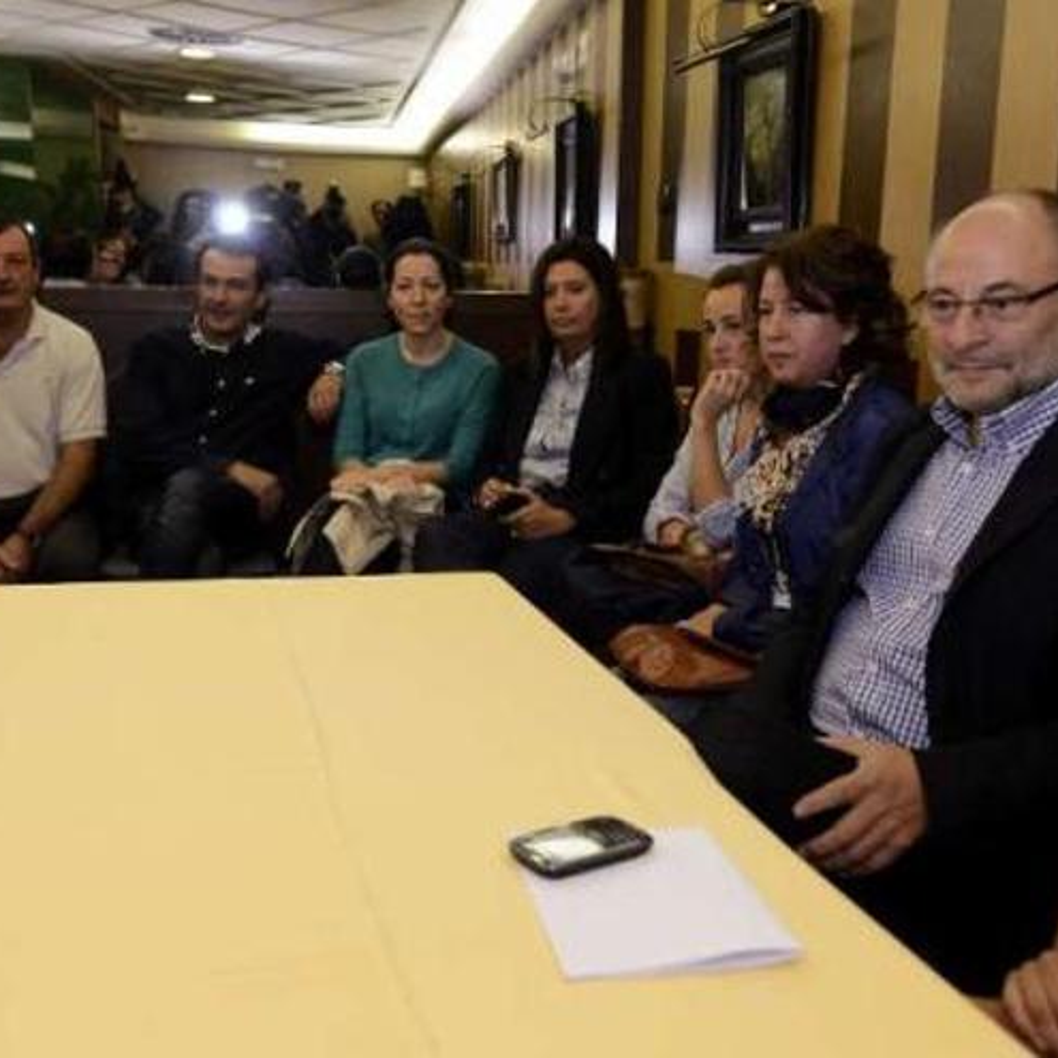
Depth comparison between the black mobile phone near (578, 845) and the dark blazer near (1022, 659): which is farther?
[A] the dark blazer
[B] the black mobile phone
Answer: A
